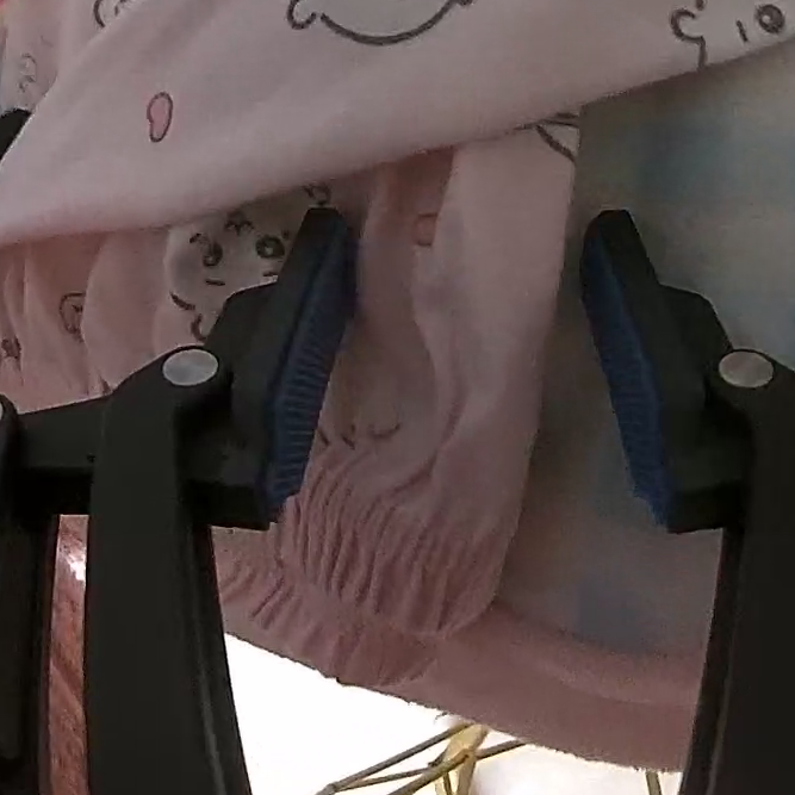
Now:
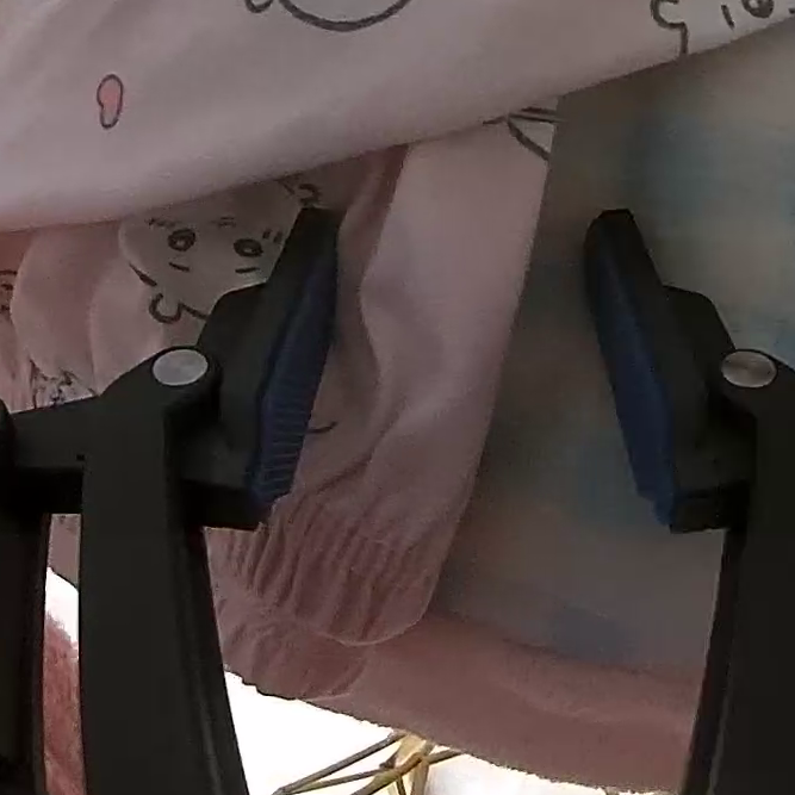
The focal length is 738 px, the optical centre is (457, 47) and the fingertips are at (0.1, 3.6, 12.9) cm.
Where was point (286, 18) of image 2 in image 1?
[327, 34]
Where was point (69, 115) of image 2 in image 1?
[122, 130]
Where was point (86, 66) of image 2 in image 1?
[138, 84]
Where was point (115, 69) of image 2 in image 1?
[164, 87]
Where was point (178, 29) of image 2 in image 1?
[224, 47]
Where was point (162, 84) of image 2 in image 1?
[210, 99]
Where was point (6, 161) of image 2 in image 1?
[64, 176]
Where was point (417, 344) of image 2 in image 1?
[470, 344]
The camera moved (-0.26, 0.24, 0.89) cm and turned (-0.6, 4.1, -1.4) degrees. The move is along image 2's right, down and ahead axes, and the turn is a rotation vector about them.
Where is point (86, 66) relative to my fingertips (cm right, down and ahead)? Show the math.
In image 1: (138, 84)
Lens distortion: too large to triangulate
Depth by eye ≈ 12.0 cm
Right of the camera ≈ -6.6 cm
Down from the camera ≈ 0.3 cm
From the fingertips = (right, down, depth) − fingertips = (-6.6, 0.3, 12.0) − (0.1, 3.6, 12.9) = (-6.7, -3.3, -0.9) cm
Is that point where the fingertips would close? no
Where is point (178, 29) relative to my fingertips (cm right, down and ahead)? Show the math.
In image 1: (224, 47)
Lens distortion: too large to triangulate
Depth by eye ≈ 11.4 cm
Right of the camera ≈ -4.5 cm
Down from the camera ≈ -0.3 cm
From the fingertips = (right, down, depth) − fingertips = (-4.5, -0.3, 11.4) − (0.1, 3.6, 12.9) = (-4.6, -3.9, -1.5) cm
Is that point where the fingertips would close? no
